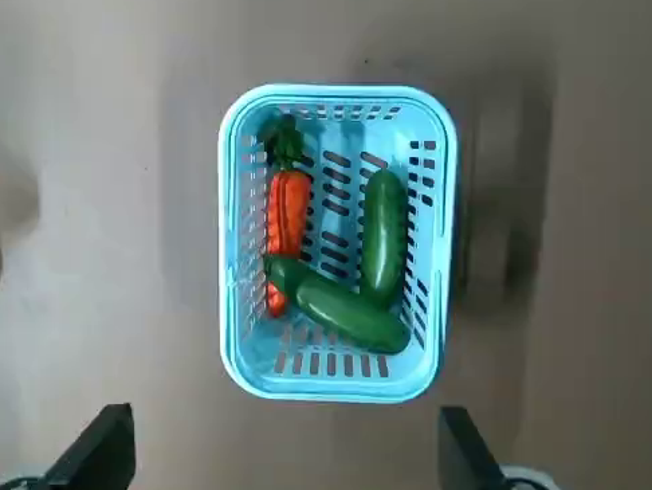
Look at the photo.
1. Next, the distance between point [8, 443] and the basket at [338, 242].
19.4 inches.
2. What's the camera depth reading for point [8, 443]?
25.8 inches.
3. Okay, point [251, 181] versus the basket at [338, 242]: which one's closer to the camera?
Point [251, 181].
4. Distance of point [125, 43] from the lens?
21.9 inches.
